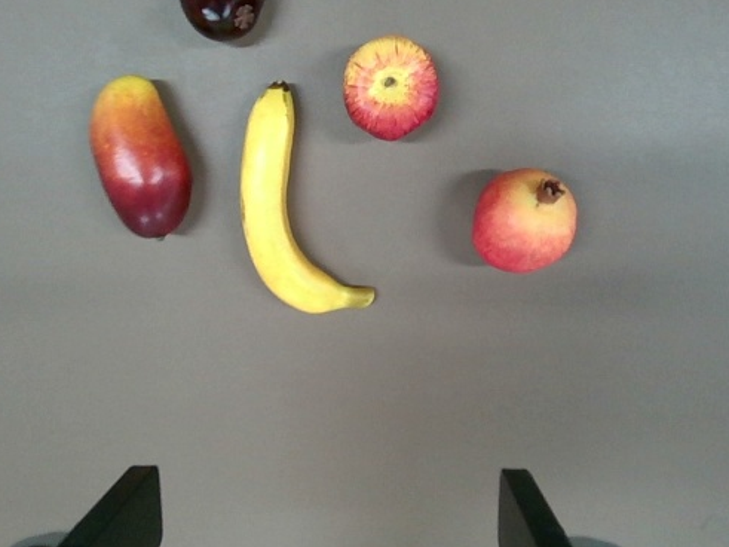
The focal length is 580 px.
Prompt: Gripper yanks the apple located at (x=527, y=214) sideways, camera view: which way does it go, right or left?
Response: Left

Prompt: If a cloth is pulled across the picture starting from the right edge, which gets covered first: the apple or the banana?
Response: The apple

